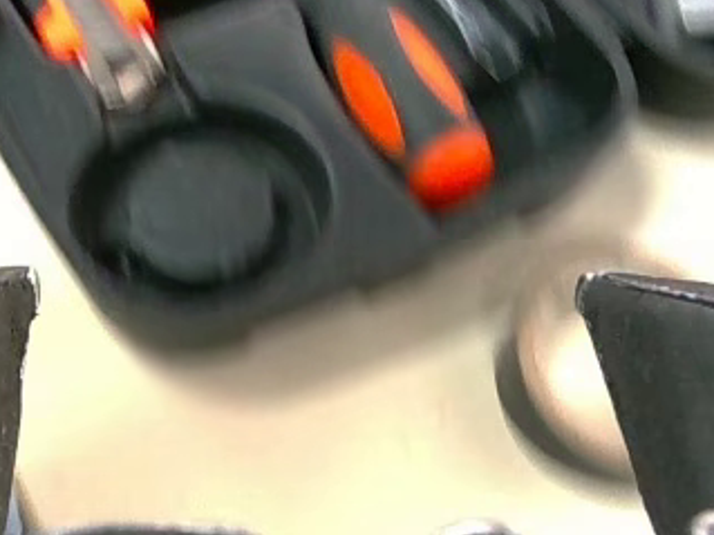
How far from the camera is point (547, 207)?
0.659 ft

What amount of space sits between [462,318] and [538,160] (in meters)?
0.04

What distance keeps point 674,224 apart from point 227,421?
0.11 meters

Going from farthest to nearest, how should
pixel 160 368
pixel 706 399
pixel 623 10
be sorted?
pixel 623 10
pixel 160 368
pixel 706 399

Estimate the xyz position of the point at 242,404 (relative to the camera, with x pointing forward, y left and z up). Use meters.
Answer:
(0.189, 0.024, -0.029)

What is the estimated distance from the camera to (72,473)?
178mm

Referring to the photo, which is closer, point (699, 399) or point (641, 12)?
point (699, 399)

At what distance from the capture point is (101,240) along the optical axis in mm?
192

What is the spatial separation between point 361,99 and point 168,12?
0.07 meters

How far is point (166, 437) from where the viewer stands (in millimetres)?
183

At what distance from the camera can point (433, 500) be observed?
182 mm

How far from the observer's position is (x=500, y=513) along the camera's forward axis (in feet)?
0.60

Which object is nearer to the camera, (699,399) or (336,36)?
(699,399)

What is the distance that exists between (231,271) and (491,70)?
88 mm

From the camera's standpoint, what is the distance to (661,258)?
21.1 centimetres

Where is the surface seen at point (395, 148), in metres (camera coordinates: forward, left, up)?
(0.208, -0.008, 0.028)

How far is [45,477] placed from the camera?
0.582ft

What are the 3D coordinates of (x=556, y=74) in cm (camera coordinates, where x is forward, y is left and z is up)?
(22.6, -4.8, 4.8)

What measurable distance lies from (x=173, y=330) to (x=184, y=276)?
1.7 cm

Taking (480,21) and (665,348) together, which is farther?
(480,21)

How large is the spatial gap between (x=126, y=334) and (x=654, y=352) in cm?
13.0

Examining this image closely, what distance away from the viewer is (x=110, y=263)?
189 mm

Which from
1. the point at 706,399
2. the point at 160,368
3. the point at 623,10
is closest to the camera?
the point at 706,399
